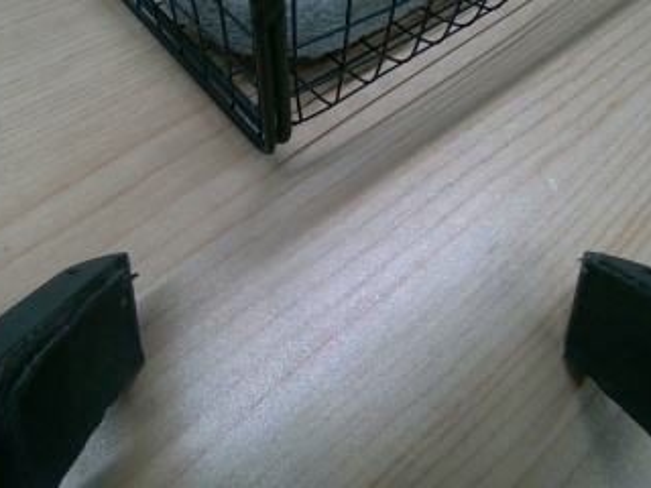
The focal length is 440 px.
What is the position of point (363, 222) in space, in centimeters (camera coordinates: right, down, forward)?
(1.0, -0.6, 11.5)

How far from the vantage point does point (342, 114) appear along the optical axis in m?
0.132

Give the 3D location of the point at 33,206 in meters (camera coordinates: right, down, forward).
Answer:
(-0.079, -0.010, 0.115)

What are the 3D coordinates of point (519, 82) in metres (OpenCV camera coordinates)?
(0.060, -0.050, 0.139)

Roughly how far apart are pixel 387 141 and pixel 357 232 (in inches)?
1.24

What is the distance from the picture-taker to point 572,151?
12.7 centimetres

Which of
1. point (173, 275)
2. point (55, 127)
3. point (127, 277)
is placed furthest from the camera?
point (55, 127)

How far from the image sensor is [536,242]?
11.3 cm

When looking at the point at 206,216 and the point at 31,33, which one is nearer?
the point at 206,216

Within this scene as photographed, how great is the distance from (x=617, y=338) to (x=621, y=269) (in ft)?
0.039

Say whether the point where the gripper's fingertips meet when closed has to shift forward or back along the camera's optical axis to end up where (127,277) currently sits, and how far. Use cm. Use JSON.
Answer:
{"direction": "back", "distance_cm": 3.5}

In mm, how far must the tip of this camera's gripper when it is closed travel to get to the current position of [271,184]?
31

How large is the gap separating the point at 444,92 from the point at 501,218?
4.5 cm

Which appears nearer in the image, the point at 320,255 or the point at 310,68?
the point at 320,255

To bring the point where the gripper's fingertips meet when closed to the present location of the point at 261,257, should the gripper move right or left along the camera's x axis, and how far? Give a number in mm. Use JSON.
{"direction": "left", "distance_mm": 20}

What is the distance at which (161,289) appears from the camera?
4.14 inches

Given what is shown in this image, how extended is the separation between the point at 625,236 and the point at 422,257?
53 millimetres

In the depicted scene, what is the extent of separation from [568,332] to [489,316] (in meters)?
0.017

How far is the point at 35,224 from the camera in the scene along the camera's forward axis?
0.112 m

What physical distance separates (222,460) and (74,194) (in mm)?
80

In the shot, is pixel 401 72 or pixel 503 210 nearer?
pixel 503 210

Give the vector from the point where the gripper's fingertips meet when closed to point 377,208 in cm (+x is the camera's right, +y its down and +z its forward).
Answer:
(0.9, -1.7, 0.3)

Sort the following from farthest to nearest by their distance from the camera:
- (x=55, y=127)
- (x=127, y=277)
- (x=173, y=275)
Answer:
(x=55, y=127), (x=173, y=275), (x=127, y=277)

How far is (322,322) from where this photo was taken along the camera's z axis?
0.336ft

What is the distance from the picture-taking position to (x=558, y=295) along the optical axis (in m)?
0.107

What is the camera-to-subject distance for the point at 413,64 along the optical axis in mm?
142

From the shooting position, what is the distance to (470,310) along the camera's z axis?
0.105m
